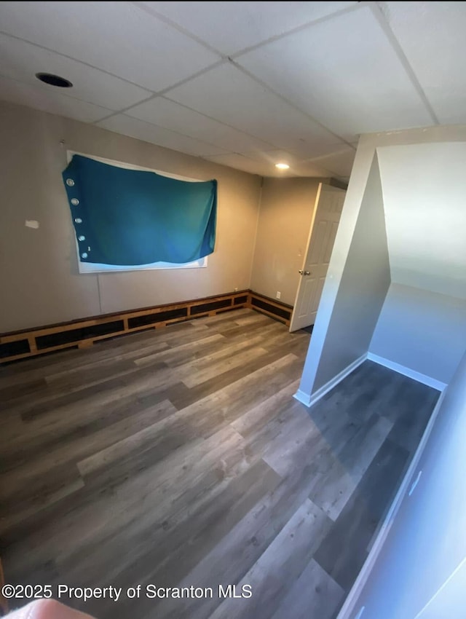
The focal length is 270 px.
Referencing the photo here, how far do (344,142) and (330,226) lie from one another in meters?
1.60

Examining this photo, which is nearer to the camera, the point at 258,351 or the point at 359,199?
the point at 359,199

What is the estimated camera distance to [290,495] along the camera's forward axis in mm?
1628

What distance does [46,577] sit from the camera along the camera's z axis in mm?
1203

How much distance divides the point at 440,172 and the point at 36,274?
3.20 meters

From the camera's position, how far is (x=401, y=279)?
9.66 feet

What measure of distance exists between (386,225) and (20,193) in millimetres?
3037

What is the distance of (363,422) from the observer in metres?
2.25

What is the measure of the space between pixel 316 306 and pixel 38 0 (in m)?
4.02

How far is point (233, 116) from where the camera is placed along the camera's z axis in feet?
5.56

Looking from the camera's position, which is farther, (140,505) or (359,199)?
(359,199)

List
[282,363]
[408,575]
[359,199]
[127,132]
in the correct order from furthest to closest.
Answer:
[282,363]
[127,132]
[359,199]
[408,575]

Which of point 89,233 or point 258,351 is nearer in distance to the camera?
point 89,233

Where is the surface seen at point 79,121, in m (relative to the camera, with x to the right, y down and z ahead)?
(-1.33, -1.62, 2.32)

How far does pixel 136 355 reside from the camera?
2.85m

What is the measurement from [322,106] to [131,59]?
95cm

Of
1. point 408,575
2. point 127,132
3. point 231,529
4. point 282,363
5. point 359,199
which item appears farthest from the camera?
point 282,363

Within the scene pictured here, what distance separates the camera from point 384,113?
1.42 m

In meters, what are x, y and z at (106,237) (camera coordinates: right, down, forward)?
(-1.28, -0.73, 2.72)

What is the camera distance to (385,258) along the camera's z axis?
8.57 ft

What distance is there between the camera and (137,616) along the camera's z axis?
113cm

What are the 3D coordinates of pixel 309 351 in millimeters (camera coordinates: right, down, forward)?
(664, 362, 2322)

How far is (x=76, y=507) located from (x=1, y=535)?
320 mm
